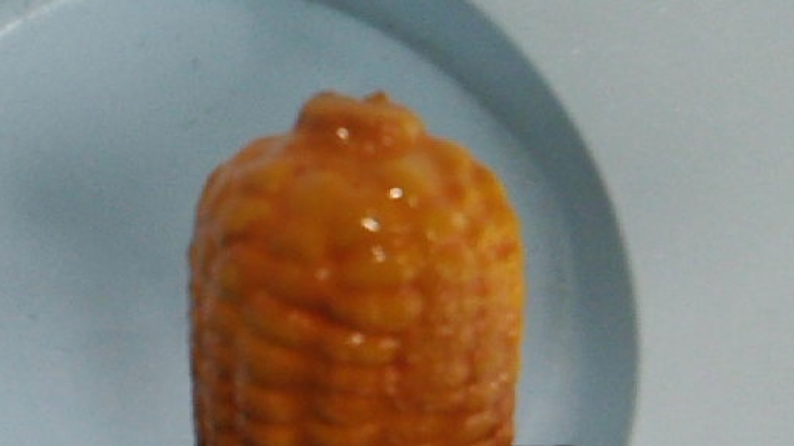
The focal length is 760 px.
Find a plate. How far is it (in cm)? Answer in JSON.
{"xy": [28, 260], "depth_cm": 16.9}
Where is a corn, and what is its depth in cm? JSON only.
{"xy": [352, 335], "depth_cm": 8.6}
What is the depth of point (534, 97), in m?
0.157
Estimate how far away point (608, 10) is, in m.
0.159
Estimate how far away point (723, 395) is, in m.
0.169
